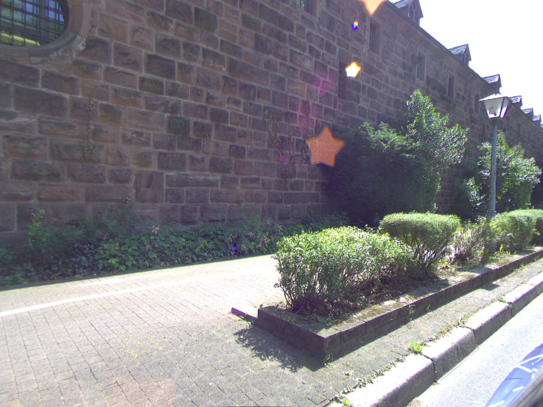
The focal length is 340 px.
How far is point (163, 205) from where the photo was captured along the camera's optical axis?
294 inches

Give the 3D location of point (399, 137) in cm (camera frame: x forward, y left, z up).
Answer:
(1109, -414, 207)

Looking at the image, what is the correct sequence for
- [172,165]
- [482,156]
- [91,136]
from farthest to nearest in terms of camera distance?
[482,156] > [172,165] > [91,136]

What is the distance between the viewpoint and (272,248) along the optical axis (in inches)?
303

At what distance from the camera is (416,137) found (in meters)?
11.7

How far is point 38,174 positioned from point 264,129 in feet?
18.4

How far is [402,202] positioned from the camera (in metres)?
11.8

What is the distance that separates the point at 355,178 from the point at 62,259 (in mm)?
8769

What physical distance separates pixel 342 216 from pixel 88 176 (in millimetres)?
6828

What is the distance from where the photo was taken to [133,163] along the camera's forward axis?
6.97 meters

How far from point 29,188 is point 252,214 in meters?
5.19

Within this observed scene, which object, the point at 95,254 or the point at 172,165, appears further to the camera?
the point at 172,165

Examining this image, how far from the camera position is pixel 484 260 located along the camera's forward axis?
6.26 m

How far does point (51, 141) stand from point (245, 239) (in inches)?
163

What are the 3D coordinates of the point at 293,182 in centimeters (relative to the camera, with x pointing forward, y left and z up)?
(1039, -68, 62)

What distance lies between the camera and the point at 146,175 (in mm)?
7170

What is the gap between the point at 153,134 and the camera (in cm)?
724

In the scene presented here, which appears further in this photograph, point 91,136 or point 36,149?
point 91,136

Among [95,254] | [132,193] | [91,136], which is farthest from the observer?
[132,193]

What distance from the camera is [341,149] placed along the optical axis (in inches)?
431

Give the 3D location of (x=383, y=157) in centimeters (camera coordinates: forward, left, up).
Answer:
(1123, -367, 144)

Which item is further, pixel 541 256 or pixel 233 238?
pixel 541 256

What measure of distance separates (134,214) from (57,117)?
2275 millimetres
